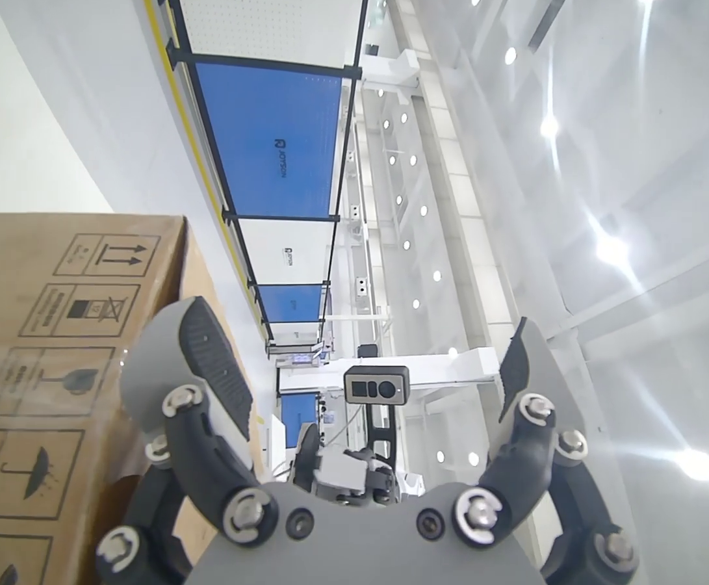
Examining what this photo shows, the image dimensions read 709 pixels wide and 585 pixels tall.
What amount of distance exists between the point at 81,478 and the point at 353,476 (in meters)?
0.168

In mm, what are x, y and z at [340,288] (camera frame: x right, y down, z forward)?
(-389, -122, 8958)

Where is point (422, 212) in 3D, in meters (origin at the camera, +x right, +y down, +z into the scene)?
(2.190, -2.570, 10.036)

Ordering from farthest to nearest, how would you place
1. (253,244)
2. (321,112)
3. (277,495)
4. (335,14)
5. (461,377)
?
(461,377) > (253,244) > (321,112) > (335,14) > (277,495)

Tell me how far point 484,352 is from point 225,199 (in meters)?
6.609

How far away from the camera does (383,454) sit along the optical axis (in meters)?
0.327

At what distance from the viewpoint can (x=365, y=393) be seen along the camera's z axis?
0.313m

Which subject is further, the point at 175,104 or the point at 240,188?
the point at 240,188

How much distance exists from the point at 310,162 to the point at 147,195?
4.406ft

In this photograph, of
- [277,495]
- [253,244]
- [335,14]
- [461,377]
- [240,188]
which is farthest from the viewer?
[461,377]

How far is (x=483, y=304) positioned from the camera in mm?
7844

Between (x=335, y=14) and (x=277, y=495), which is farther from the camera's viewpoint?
(x=335, y=14)

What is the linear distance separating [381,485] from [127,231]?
26.1 centimetres

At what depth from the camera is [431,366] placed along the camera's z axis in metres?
7.709

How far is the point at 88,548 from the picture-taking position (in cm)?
10.1

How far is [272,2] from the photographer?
1673 millimetres

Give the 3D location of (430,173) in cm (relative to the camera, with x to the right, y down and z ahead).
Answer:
(244.4, -381.1, 998.3)

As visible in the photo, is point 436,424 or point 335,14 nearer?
point 335,14

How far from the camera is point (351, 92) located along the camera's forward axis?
2.149m

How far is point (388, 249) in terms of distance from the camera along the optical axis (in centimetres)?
1010.2

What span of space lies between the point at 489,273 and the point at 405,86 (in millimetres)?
6586

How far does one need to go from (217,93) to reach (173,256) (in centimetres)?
244.2

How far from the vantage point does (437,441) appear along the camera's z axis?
8438 mm
